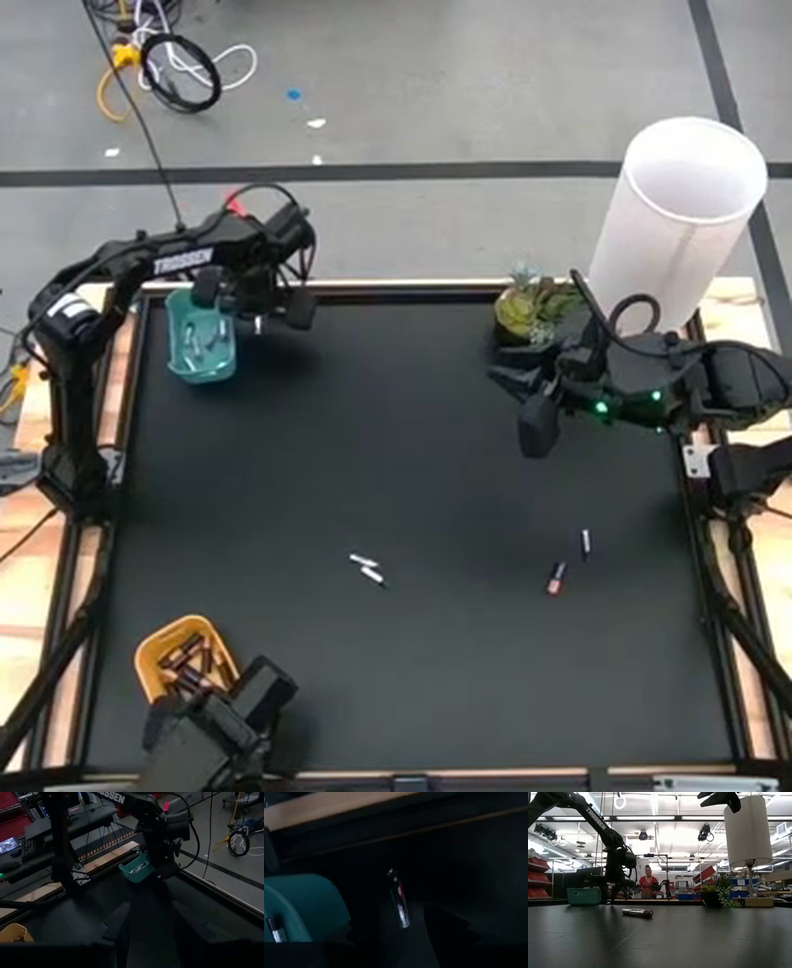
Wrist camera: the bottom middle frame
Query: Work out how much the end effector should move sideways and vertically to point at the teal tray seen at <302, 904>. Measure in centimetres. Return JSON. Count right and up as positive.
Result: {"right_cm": -6.1, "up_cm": 1.0}
